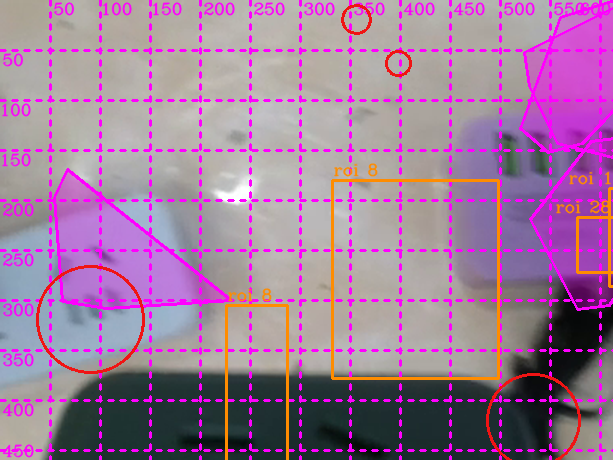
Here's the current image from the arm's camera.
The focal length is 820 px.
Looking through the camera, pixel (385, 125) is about 10.7in away.
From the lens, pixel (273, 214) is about 10.6in away.
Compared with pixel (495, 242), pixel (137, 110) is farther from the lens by 1.7in.
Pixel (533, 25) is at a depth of 10.9in.
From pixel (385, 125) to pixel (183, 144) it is 2.7in.
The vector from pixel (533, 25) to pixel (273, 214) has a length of 4.3in.
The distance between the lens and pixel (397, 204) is 10.6in.
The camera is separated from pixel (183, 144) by 10.8in.
